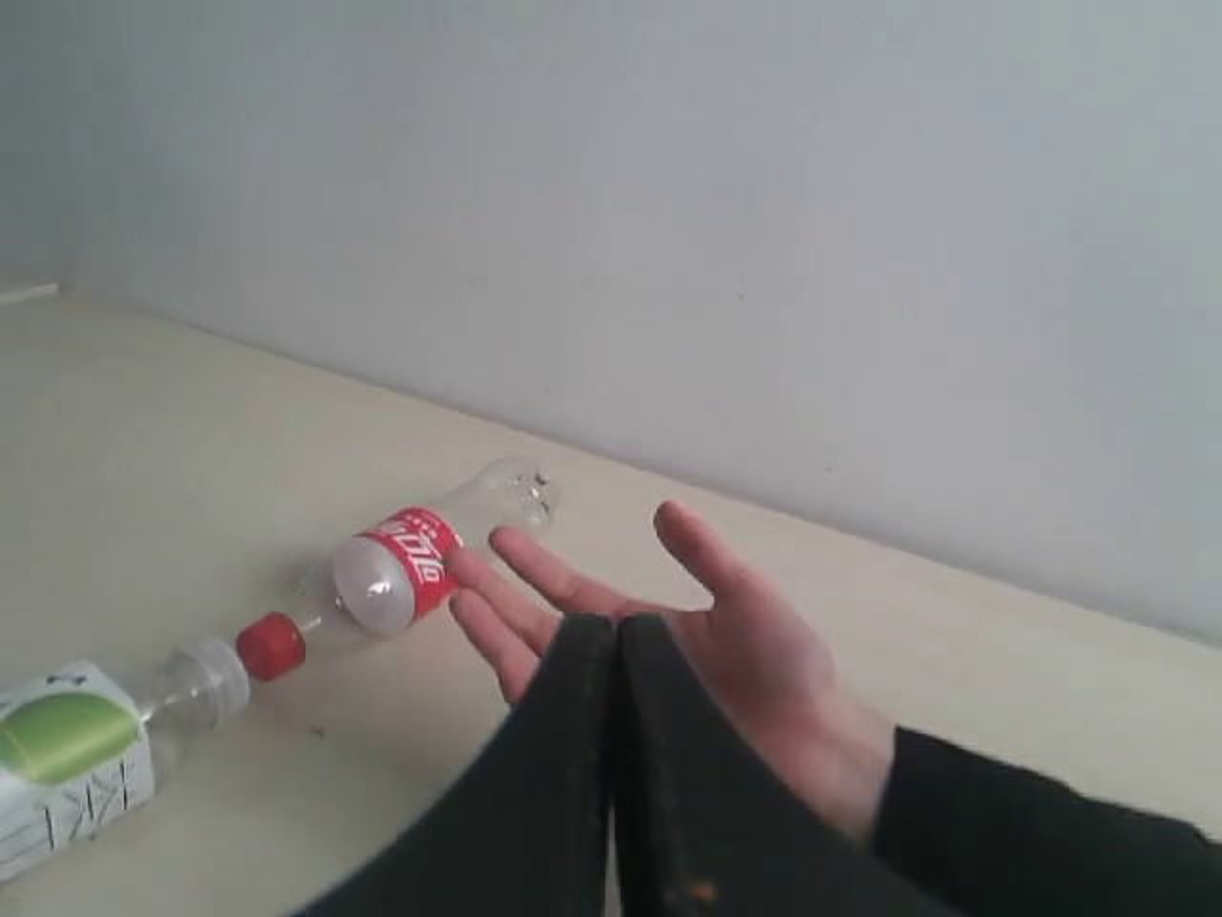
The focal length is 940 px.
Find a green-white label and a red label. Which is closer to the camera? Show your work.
Green-white label: pixel (73, 740), depth ~ 38.3 cm
Red label: pixel (417, 535), depth ~ 54.5 cm
Comparison: 38.3 < 54.5
Closer to the camera: green-white label
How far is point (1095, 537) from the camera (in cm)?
65.2
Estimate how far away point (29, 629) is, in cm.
52.6
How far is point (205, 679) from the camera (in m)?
0.442
